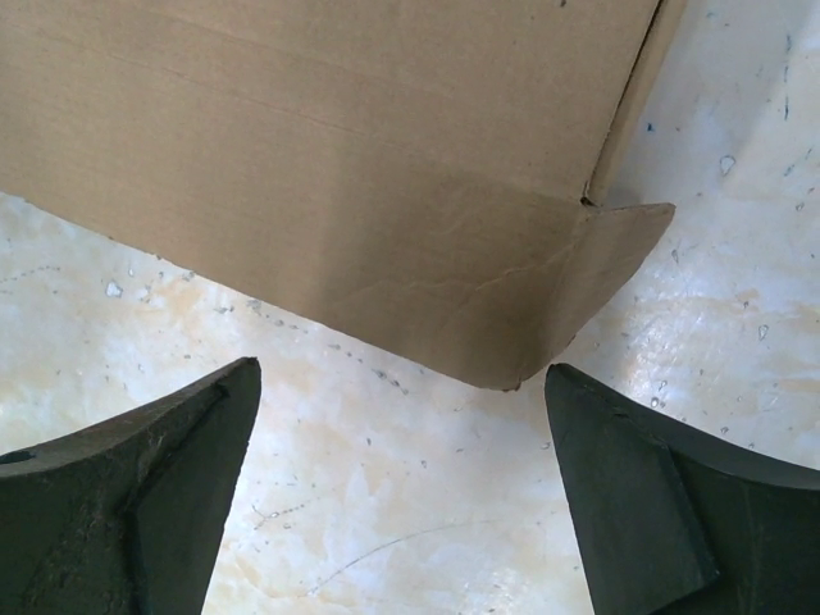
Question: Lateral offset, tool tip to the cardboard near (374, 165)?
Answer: 0.6 centimetres to the left

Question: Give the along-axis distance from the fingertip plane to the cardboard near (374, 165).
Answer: approx. 3.5 centimetres

